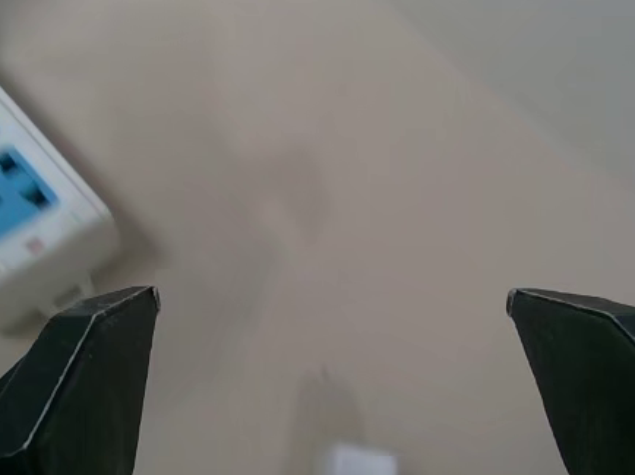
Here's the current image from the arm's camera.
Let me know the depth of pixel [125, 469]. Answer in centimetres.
7.8 centimeters
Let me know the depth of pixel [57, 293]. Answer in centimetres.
20.9 centimeters
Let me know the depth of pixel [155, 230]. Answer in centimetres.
23.5 centimeters
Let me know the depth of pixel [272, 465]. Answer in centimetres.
19.2 centimeters
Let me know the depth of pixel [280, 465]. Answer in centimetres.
19.3 centimeters
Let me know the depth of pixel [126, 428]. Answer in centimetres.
8.0 centimeters
